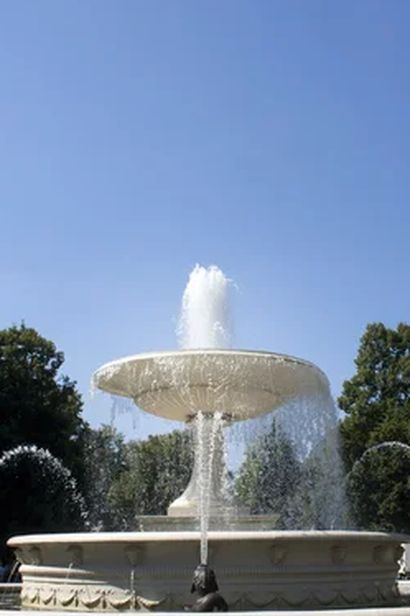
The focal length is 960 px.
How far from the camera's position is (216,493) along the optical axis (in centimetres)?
1687

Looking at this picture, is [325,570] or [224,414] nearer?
[325,570]

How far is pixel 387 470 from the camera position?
44554 millimetres

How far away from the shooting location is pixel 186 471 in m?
50.1

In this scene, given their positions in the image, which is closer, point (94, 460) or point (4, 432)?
point (4, 432)

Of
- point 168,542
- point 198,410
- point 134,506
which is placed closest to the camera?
point 168,542

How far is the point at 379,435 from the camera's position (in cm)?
4407

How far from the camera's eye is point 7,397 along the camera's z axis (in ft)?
123

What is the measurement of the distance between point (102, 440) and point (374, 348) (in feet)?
53.4

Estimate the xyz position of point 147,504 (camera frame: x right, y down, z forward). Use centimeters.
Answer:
(-349, 1191, 5796)

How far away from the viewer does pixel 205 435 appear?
17.7 m

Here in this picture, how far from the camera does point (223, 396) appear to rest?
55.7ft

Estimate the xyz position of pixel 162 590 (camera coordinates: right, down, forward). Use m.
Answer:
(-0.57, 3.75, 12.69)

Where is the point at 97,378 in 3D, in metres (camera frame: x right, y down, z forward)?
(-1.98, 1.30, 17.81)

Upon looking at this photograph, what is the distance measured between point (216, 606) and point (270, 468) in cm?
4072

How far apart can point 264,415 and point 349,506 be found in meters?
28.7

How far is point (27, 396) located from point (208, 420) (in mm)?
21806

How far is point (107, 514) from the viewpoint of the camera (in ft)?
193

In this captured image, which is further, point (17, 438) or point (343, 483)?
point (343, 483)

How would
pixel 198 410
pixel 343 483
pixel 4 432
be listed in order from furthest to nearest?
pixel 343 483 > pixel 4 432 > pixel 198 410

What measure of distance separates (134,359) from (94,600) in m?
4.75

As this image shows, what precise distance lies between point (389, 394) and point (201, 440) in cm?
3091

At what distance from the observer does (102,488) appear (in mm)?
56691
